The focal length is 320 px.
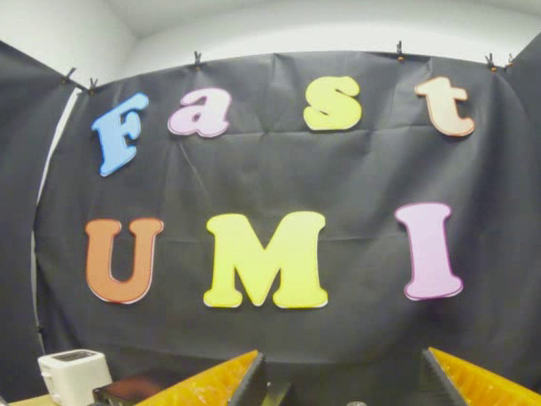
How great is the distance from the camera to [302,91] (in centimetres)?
103.9

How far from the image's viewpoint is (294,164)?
3.104ft

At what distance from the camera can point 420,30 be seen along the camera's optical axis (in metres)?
1.297

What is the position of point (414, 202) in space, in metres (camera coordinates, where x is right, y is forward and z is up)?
(0.412, 0.822, 0.008)

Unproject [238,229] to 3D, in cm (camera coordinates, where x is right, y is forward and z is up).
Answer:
(-9.4, 90.3, -8.6)

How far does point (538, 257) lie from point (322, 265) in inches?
26.82

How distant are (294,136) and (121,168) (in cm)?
64.1

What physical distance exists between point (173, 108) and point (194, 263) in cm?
66.3

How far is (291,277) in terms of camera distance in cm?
82.2

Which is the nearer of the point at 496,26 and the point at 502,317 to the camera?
the point at 502,317

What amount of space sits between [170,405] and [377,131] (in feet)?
3.240

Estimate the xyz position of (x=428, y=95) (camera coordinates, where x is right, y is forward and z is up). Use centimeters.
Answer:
(53.0, 93.6, 45.2)

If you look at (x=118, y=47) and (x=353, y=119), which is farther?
(x=118, y=47)

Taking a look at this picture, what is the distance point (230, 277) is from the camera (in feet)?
2.810

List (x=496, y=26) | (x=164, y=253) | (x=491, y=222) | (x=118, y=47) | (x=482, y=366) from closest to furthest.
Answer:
(x=482, y=366) → (x=491, y=222) → (x=164, y=253) → (x=496, y=26) → (x=118, y=47)

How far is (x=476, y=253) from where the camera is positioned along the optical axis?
729 millimetres

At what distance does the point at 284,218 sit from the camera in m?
0.888

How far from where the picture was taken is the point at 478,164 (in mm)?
799

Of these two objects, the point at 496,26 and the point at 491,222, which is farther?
the point at 496,26

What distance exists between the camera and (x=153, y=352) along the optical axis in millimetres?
815

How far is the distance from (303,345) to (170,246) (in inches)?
20.37

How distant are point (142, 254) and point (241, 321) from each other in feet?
1.317

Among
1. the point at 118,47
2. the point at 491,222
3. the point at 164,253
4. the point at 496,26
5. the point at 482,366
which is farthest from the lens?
the point at 118,47
